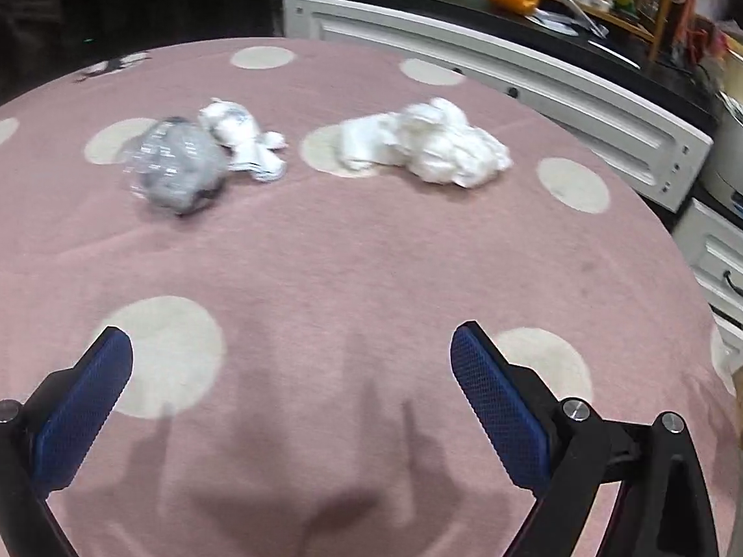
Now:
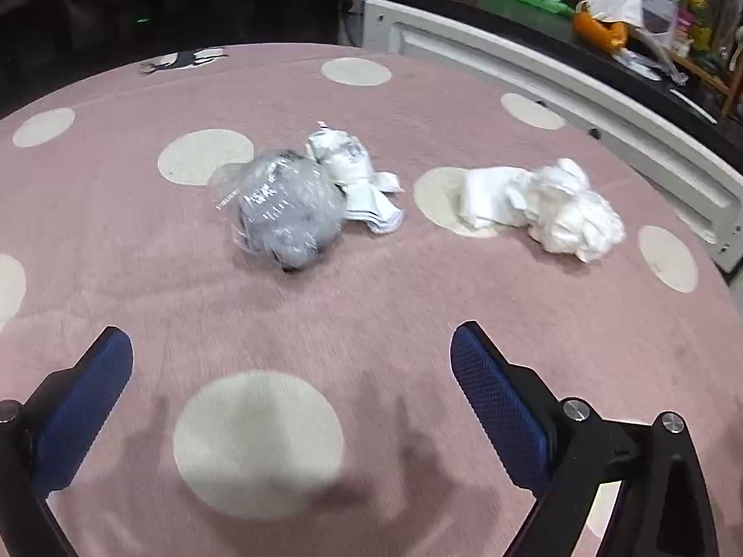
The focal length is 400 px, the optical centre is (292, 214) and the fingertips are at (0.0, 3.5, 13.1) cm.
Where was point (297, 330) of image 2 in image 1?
[187, 261]
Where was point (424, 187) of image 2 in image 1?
[310, 142]
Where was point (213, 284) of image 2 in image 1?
[122, 234]
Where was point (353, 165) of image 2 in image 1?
[240, 128]
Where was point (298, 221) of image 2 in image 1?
[181, 170]
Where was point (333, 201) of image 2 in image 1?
[216, 156]
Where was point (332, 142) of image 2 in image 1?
[220, 111]
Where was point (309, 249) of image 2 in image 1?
[191, 191]
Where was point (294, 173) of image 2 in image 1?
[178, 133]
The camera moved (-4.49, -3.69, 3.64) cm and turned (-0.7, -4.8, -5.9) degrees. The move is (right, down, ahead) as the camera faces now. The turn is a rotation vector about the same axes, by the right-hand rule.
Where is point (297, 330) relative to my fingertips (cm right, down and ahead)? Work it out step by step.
Same point in image 1: (187, 261)
Lens distortion: small
Without the rotation = (187, 261) rotated by (0.7, 4.8, 5.9) degrees = (218, 246)
Disparity in y = 246 - 330 = -84 px
Pixels from centre = 246 - 214 = 32 px
Depth = (focal length * move down - pixels from centre * move ahead) / disparity = (400 * (-3.69) - 32 * 3.64) / (-84) = (-1476 - 116.48) / (-84) = -1592.48 / (-84) = 19.0 cm
Right of the camera = (x - centre x) * depth / focal length = (297 - 292) * 19.0 / 400 = 0.2 cm
Down from the camera = (y - centre y) * depth / focal length = (330 - 214) * 19.0 / 400 = 5.5 cm
From the fingertips = (right, down, depth) - fingertips = (0.2, 5.5, 19.0) - (0.0, 3.5, 13.1) = (0.2, 2.0, 5.9) cm
Between the fingers? no
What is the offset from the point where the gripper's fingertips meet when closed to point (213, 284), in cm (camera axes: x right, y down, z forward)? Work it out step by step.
Same point in image 1: (122, 234)
Lens distortion: small
Without the rotation = (122, 234) rotated by (0.7, 4.8, 5.9) degrees = (159, 213)
Disparity in y = 213 - 284 = -71 px
Pixels from centre = 213 - 214 = -1 px
Depth = (focal length * move down - pixels from centre * move ahead) / disparity = (400 * (-3.69) - (-1) * 3.64) / (-71) = (-1476 - (-3.64)) / (-71) = -1472.36 / (-71) = 20.7 cm
Right of the camera = (x - centre x) * depth / focal length = (213 - 292) * 20.7 / 400 = -4.1 cm
Down from the camera = (y - centre y) * depth / focal length = (284 - 214) * 20.7 / 400 = 3.6 cm
From the fingertips = (right, down, depth) - fingertips = (-4.1, 3.6, 20.7) - (0.0, 3.5, 13.1) = (-4.1, 0.1, 7.6) cm
Between the fingers? no
